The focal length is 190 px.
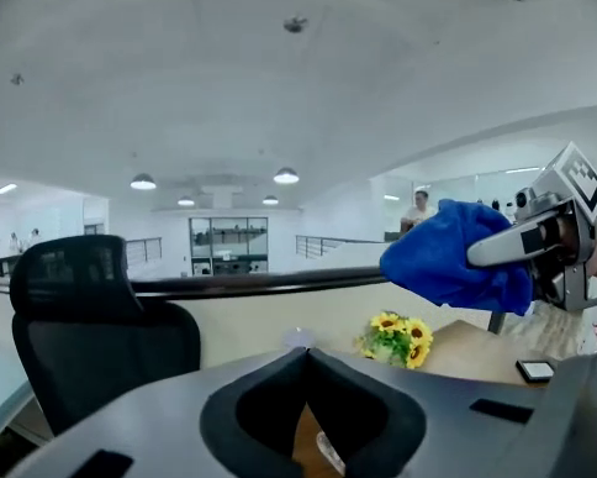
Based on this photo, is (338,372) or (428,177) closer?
(338,372)

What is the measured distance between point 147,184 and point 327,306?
4.116 metres

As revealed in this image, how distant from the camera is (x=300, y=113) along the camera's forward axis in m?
3.131

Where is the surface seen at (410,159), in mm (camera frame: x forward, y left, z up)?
(2432, -1637, 1203)

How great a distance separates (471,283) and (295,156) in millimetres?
4853

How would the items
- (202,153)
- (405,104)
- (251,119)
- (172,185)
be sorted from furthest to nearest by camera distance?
(172,185) → (202,153) → (251,119) → (405,104)

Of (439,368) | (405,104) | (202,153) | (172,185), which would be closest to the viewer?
(439,368)

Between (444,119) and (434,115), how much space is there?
0.511 ft

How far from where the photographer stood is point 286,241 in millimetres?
6429

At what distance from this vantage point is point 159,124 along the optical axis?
2.822 m

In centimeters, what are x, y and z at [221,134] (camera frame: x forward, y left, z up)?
(355.6, 161.7, 223.3)

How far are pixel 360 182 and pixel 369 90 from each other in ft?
5.628

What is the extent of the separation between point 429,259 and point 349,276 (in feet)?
1.457

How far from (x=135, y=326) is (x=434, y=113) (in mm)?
3059

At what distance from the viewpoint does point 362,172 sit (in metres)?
3.411

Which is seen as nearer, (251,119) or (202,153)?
(251,119)

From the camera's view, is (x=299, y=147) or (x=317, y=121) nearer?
(x=317, y=121)

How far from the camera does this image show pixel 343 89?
2548 millimetres

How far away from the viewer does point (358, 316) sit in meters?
0.535

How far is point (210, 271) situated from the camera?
6206 millimetres

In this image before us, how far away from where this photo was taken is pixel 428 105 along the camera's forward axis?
5.951 ft

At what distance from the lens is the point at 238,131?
3.547m

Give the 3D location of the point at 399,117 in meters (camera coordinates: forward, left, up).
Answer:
(2.297, -1.442, 1.801)
